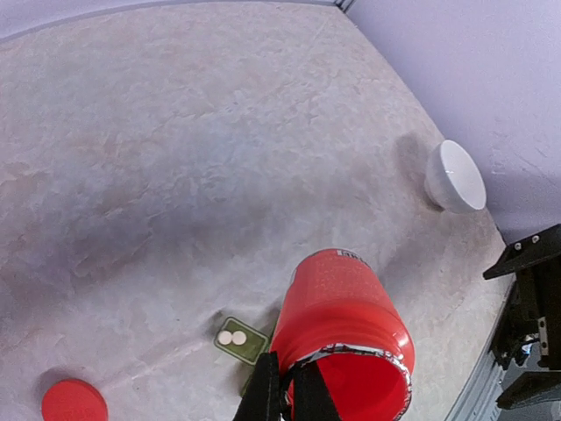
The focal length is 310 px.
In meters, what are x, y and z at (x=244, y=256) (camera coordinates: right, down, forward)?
(-0.034, 0.042, 0.283)

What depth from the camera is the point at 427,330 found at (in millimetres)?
348

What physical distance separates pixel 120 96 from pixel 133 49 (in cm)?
8.2

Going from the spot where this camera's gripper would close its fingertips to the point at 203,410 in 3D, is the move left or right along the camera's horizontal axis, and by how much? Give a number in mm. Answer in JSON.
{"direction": "left", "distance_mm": 65}

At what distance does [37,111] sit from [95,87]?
0.071 m

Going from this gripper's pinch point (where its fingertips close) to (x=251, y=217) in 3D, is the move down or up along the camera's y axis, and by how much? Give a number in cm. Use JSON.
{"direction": "up", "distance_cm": 4.5}

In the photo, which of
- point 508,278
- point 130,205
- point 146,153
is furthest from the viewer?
point 508,278

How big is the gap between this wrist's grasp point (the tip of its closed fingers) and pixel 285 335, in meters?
0.011

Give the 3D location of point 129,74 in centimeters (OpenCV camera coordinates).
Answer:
(-17.3, -15.5, 30.0)

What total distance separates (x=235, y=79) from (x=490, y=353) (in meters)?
0.568

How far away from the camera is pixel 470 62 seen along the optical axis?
1.698 feet

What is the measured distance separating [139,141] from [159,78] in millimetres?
93

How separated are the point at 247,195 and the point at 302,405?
256 millimetres

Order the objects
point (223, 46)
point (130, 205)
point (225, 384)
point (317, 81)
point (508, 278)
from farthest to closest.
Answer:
point (508, 278), point (317, 81), point (223, 46), point (130, 205), point (225, 384)

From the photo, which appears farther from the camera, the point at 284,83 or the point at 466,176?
the point at 466,176

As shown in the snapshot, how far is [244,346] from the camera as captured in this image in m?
0.234

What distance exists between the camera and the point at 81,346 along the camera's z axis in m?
0.190

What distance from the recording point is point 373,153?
16.76 inches

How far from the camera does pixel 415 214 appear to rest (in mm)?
419

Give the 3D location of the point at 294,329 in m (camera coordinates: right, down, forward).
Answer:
(0.004, 0.037, 0.093)

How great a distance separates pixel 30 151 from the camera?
22.1 cm

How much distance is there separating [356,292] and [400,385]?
3.7 centimetres

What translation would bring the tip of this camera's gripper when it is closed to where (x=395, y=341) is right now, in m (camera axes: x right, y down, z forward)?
(0.034, -0.011, -0.010)

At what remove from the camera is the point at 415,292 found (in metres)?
0.362

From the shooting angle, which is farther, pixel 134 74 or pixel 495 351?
pixel 495 351

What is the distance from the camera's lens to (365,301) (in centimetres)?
9.7
